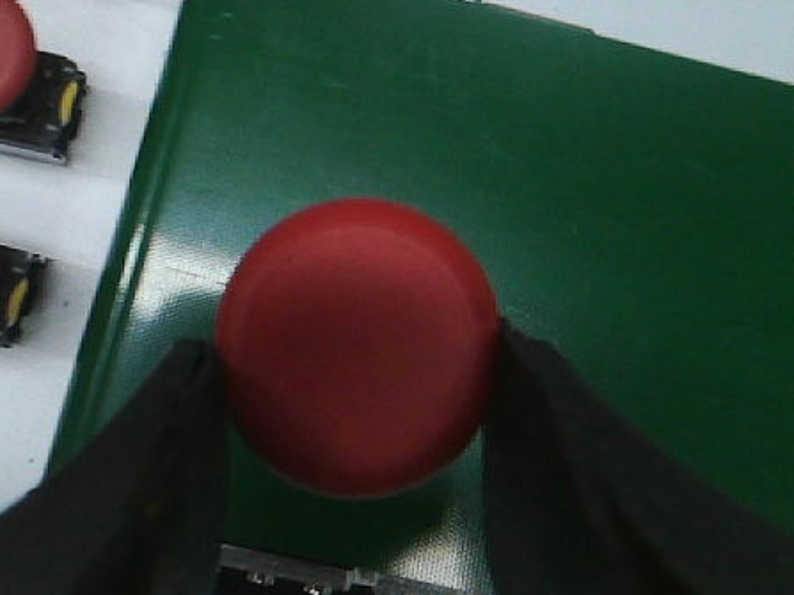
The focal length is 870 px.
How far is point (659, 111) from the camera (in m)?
0.240
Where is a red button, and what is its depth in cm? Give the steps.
Location: (357, 317)
Opposite edges: (332, 203), (391, 492)
Size in the image = √((391 − 332)² + (492 − 203)²) = 295 px
Physical size ≈ 4.1 cm
Distance = focal length × physical size / size in the image = 870 × 4.1 / 295 = 12.1 cm
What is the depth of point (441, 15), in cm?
23.8
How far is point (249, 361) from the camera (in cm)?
11.9
